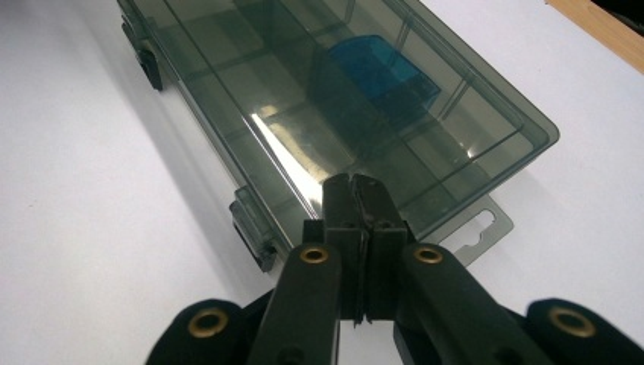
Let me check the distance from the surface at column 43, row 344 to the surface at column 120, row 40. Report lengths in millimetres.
165 millimetres
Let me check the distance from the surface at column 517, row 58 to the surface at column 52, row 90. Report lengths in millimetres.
301 millimetres
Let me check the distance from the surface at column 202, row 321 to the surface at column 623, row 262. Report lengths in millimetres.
221 millimetres
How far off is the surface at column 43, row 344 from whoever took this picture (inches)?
4.9 inches
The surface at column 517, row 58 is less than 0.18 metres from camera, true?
No
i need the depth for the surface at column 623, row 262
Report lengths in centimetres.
17.7 centimetres
